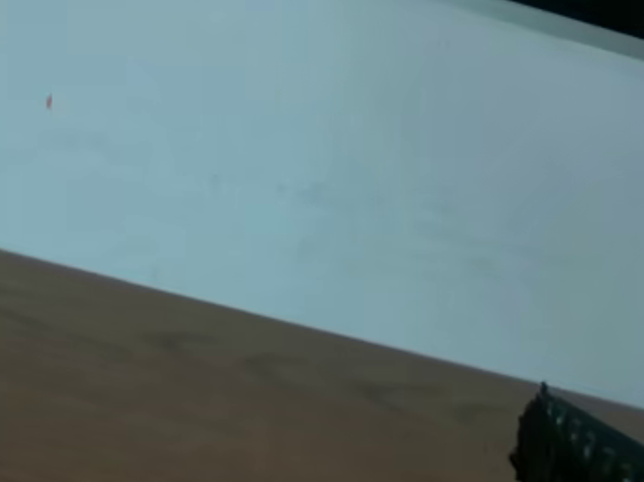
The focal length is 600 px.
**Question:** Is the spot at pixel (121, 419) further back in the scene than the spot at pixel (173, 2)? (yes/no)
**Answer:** No.

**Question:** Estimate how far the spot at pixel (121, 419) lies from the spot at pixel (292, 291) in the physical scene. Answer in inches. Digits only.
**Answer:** 10.3

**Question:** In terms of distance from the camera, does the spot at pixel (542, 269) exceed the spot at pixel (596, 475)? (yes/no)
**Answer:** Yes.

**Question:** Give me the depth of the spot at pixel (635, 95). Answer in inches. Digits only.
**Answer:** 24.7

